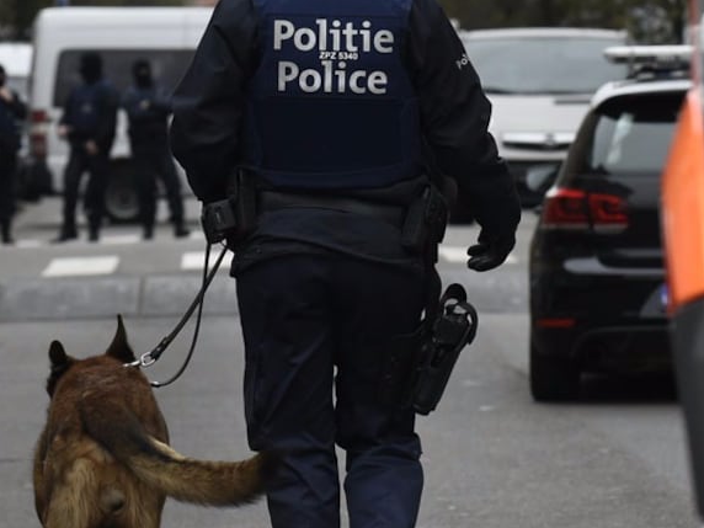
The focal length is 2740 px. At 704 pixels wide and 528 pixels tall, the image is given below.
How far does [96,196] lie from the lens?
2735 centimetres

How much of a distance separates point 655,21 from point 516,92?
45.1ft

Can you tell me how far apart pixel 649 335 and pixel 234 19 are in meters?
6.87

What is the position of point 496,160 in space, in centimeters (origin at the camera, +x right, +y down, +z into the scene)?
(33, -24, 629)

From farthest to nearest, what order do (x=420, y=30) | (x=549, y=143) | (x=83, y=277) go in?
(x=549, y=143)
(x=83, y=277)
(x=420, y=30)

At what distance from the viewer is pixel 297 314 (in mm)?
6128

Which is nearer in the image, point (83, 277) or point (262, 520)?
point (262, 520)

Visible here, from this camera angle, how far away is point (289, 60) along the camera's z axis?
6.12 meters

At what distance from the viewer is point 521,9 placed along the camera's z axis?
2288 inches

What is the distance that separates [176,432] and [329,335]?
18.3 ft

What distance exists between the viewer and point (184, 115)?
6177mm

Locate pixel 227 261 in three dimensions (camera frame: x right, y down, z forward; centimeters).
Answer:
(-103, -2, 2258)

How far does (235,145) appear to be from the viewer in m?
6.19

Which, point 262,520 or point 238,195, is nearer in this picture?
point 238,195

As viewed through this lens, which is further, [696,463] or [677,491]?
[677,491]

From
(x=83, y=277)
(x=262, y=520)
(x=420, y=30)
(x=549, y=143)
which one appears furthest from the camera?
(x=549, y=143)

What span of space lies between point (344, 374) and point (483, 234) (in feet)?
1.59

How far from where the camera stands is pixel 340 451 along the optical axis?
1139cm

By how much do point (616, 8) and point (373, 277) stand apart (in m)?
35.5

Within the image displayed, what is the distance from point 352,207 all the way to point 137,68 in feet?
71.3

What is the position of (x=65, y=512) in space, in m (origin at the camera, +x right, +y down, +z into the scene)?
(-0.65, 0.57, 6.27)

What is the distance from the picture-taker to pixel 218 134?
6.13m

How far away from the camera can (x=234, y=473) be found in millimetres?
6062
